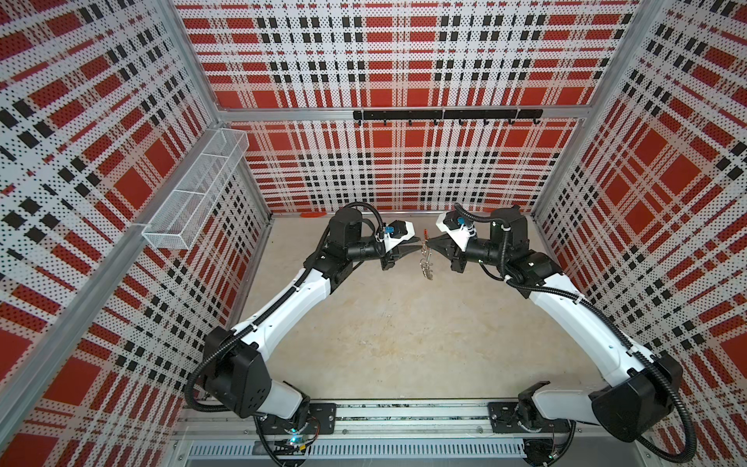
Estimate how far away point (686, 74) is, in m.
0.645
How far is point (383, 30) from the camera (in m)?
0.763
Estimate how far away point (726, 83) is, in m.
0.567
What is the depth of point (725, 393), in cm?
56.9
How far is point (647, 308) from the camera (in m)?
0.741
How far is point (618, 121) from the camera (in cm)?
83.8
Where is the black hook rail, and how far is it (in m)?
(435, 115), 0.911 m
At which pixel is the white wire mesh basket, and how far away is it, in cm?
(181, 218), 71.0 cm
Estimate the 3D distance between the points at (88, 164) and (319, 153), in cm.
63.7
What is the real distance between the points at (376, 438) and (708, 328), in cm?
78.5
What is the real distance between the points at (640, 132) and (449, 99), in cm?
52.6
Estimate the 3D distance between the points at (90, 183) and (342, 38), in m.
0.667
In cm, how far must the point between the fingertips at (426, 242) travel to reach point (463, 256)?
10.5
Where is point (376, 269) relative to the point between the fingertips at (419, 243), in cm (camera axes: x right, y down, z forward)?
-10.8, 6.4, -1.1
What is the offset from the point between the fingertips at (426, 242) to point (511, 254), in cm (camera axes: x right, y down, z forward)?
14.9, 2.3, -14.4
